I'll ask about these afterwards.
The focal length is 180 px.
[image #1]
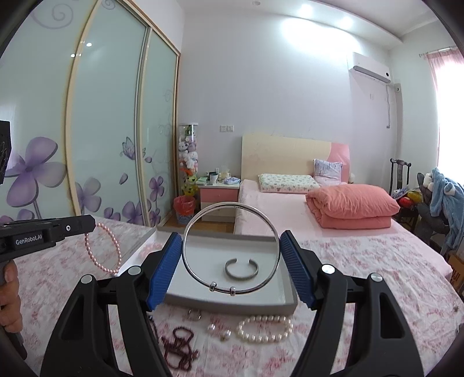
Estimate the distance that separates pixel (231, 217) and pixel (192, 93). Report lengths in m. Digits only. 1.68
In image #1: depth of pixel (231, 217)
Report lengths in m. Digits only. 2.08
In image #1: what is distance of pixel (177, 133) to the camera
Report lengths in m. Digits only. 2.20
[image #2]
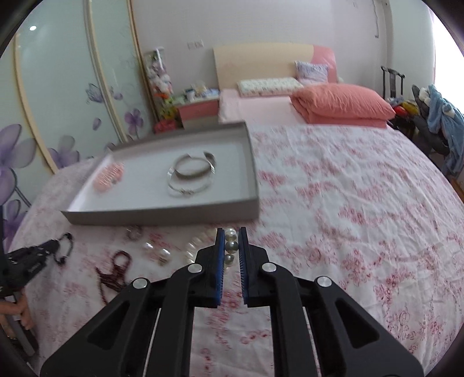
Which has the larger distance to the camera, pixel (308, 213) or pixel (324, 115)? pixel (324, 115)
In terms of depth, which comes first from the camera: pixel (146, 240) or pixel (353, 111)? pixel (146, 240)
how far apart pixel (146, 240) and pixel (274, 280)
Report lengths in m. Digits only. 0.17
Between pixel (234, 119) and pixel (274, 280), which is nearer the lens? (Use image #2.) pixel (274, 280)
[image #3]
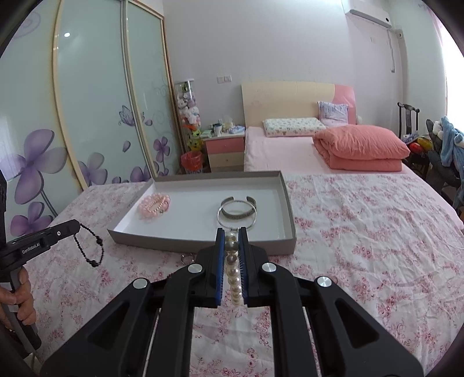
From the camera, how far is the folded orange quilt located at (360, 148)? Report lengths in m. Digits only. 0.91
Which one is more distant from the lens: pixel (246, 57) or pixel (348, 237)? pixel (246, 57)
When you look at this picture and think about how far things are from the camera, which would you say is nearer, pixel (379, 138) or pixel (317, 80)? pixel (379, 138)
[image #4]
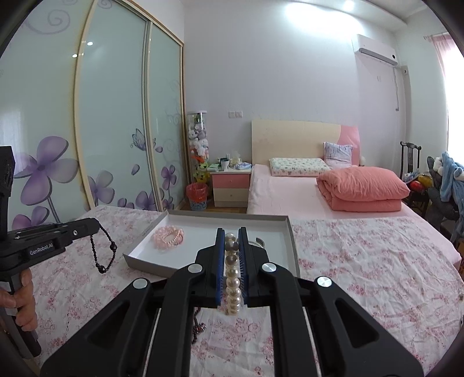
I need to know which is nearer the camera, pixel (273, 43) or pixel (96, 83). pixel (96, 83)
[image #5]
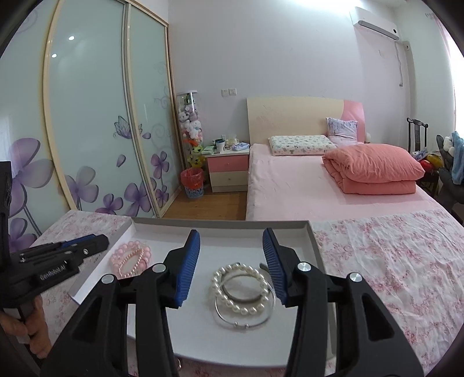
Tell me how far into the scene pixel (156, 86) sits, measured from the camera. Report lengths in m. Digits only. 1.55
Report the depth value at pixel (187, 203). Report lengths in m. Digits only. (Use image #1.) 1.99
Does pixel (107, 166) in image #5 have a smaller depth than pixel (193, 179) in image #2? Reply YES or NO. NO.
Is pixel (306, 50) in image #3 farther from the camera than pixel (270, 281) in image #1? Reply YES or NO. YES.
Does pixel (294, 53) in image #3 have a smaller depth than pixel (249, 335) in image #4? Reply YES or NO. NO.
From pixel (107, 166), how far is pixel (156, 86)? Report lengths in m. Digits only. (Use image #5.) 1.06
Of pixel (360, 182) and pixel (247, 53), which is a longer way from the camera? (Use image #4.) pixel (247, 53)
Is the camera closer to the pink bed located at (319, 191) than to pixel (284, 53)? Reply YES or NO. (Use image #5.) YES.
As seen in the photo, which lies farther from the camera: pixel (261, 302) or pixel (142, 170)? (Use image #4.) pixel (142, 170)
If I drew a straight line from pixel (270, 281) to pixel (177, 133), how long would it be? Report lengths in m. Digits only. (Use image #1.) 2.24
